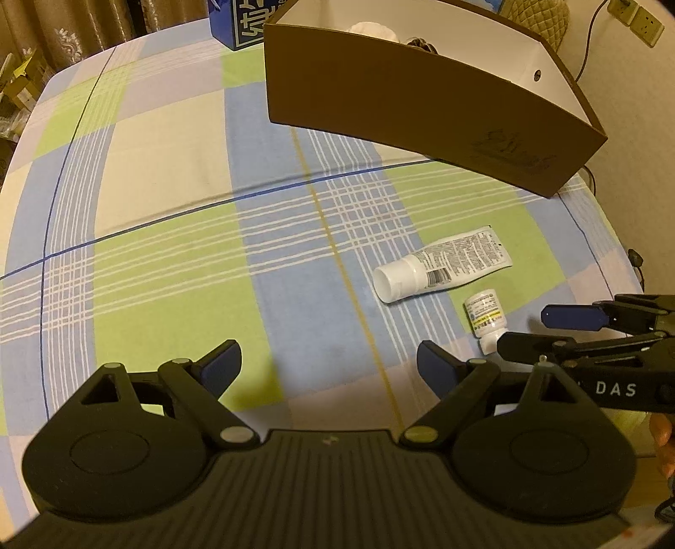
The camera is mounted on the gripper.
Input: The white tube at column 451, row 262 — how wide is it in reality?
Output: 3.8 cm
